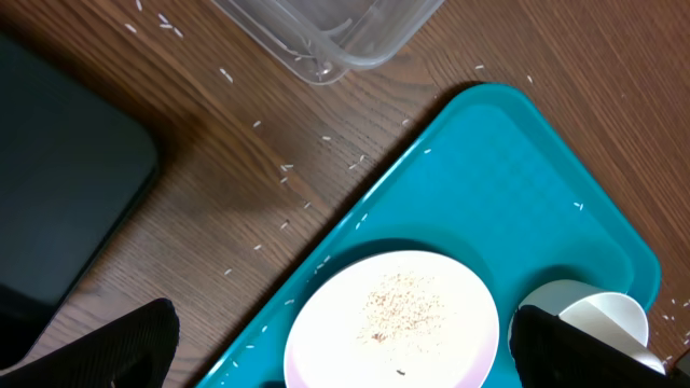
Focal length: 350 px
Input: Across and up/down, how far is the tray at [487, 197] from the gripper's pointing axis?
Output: right 12.1 cm, down 6.1 cm
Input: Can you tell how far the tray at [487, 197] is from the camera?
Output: around 29.7 cm
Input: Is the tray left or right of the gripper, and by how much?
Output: right 12.1 cm
